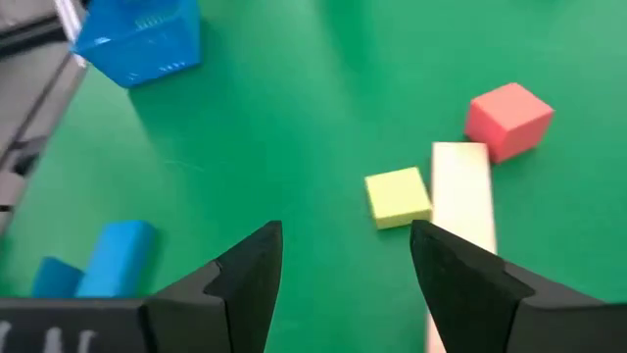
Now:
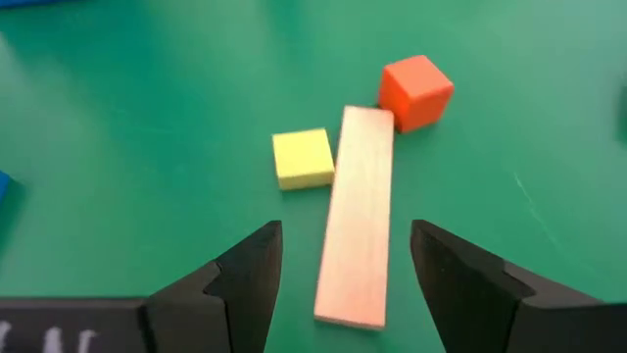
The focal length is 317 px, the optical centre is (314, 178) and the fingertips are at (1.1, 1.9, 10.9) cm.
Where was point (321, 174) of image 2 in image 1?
[418, 211]
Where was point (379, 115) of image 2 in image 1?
[471, 148]
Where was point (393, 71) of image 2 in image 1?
[482, 103]
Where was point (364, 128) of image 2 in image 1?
[456, 163]
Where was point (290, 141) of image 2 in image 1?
[383, 181]
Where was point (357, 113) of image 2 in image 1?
[446, 148]
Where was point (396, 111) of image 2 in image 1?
[489, 142]
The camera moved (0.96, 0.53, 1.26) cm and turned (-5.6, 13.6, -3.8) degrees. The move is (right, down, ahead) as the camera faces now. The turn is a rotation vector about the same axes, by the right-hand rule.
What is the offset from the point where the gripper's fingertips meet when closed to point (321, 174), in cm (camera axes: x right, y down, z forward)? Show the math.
In image 1: (418, 211)
Lens distortion: small
Without the rotation = (418, 211) rotated by (5.6, -13.6, 3.8) degrees = (338, 183)
Shift in x = 338 − 321 = 17 px
Pixels from centre = 338 − 314 = 24 px
Depth = (focal length × move right − pixels from centre × move ahead) / shift = (317 × 0.96 − 24 × 1.26) / 17 = (304.32 − 30.24) / 17 = 274.08 / 17 = 16.1 cm
Right of the camera = (x − centre x) × depth / focal length = (321 − 314) × 16.1 / 317 = 0.4 cm
Down from the camera = (y − centre y) × depth / focal length = (174 − 178) × 16.1 / 317 = -0.2 cm
Offset = (right, down, depth) − fingertips = (0.4, -0.2, 16.1) − (1.1, 1.9, 10.9) = (-0.7, -2.1, 5.2) cm
Is that point where the fingertips would close? no
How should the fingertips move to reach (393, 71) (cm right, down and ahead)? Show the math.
In image 1: (482, 103)
Lens distortion: small
Without the rotation = (482, 103) rotated by (5.6, -13.6, 3.8) degrees = (403, 86)
Shift in y = 86 − 71 = 15 px
Pixels from centre = 86 − 178 = -92 px
Depth = (focal length × move down − pixels from centre × move ahead) / shift = (317 × 0.53 − (-92) × 1.26) / 15 = (168.01 − (-115.92)) / 15 = 283.93 / 15 = 18.9 cm
Right of the camera = (x − centre x) × depth / focal length = (393 − 314) × 18.9 / 317 = 4.7 cm
Down from the camera = (y − centre y) × depth / focal length = (71 − 178) × 18.9 / 317 = -6.4 cm
Offset = (right, down, depth) − fingertips = (4.7, -6.4, 18.9) − (1.1, 1.9, 10.9) = (3.6, -8.3, 8.0) cm
Is that point where the fingertips would close? no
